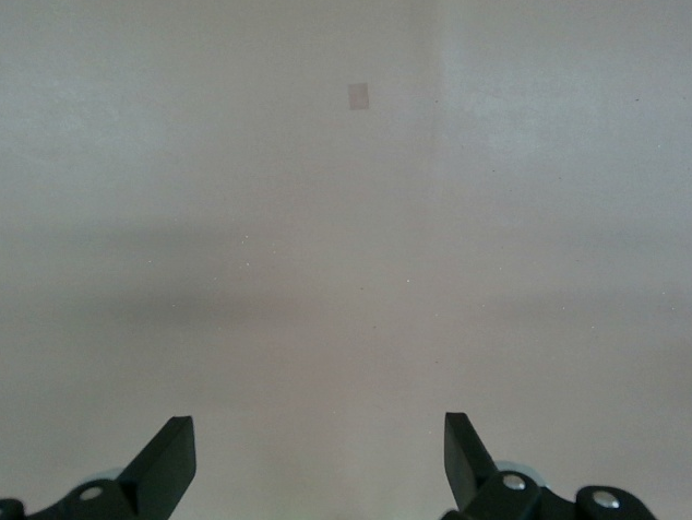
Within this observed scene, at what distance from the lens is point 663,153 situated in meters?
0.53

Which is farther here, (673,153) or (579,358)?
(579,358)

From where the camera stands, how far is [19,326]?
567 millimetres

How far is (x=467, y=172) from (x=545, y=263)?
0.17m

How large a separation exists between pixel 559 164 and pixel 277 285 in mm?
395

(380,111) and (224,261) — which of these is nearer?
(380,111)

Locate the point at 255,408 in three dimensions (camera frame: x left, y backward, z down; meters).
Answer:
(0.130, -0.605, 0.213)

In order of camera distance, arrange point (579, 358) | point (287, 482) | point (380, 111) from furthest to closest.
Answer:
point (287, 482), point (579, 358), point (380, 111)

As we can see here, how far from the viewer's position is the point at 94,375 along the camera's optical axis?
0.59 meters

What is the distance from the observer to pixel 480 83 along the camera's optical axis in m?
0.51

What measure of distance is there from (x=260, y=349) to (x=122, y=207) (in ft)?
0.84

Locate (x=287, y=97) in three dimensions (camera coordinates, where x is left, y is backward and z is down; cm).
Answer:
(7.0, -50.8, -19.4)

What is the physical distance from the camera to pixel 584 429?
625 millimetres

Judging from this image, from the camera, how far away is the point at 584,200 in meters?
0.55

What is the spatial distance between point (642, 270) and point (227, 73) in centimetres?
59.6

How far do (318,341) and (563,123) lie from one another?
1.387ft

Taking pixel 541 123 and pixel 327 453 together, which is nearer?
pixel 541 123

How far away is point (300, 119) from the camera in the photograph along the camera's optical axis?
515 mm

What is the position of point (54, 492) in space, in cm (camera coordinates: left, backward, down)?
(43.7, -62.9, 34.7)

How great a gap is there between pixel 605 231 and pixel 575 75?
0.661 ft

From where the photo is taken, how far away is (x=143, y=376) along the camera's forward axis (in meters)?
0.59

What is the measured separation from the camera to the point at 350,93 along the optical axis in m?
0.51

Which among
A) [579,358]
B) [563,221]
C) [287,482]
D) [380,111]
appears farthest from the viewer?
[287,482]
